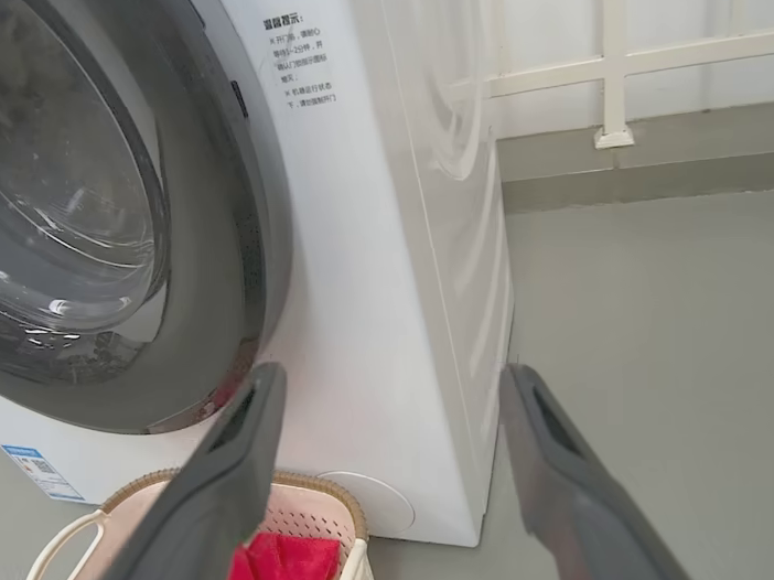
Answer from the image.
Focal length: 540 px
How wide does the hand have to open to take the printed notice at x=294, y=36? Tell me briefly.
Best guess: 3.1 cm.
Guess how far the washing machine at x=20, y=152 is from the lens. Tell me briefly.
Depth: 43.2 cm.
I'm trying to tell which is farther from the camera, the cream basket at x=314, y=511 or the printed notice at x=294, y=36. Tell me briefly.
That would be the cream basket.
